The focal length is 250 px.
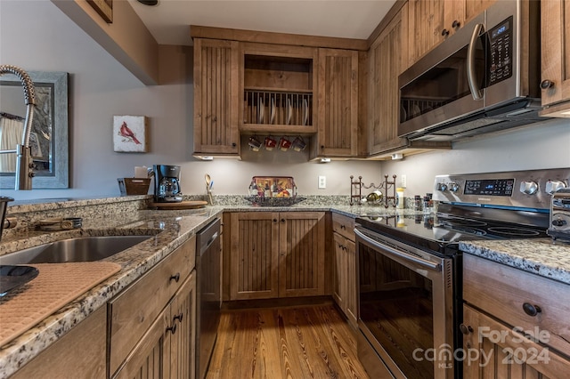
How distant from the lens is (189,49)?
8.31 ft

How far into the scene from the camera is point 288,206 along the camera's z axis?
2352mm

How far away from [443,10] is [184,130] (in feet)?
7.34

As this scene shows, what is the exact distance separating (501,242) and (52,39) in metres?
3.57

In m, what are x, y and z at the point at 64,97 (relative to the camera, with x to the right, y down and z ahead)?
(-2.03, -0.85, 2.33)

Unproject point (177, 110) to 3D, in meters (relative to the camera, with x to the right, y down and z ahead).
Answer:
(-1.08, -0.79, 2.54)

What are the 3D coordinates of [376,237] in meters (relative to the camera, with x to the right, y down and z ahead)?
(0.49, 0.25, 1.35)

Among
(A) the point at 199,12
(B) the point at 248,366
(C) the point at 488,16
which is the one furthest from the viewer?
(A) the point at 199,12

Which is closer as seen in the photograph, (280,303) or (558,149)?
(558,149)

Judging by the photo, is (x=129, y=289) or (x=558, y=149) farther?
(x=558, y=149)

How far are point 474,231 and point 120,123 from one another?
9.34 ft

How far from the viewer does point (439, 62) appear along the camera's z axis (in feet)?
4.40

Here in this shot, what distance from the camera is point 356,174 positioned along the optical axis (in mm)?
2738

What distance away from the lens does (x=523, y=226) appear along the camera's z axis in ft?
3.79

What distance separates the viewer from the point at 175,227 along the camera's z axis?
1.18m

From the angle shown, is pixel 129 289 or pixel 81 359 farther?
pixel 129 289

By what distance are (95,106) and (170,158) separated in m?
0.83

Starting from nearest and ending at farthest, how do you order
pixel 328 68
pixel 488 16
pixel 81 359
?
pixel 81 359 < pixel 488 16 < pixel 328 68

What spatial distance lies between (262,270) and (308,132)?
1.33 metres

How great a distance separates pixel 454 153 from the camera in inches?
68.2

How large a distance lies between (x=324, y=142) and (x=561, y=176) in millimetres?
1591

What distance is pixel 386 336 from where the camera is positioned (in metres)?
1.26

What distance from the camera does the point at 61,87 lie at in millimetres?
2320
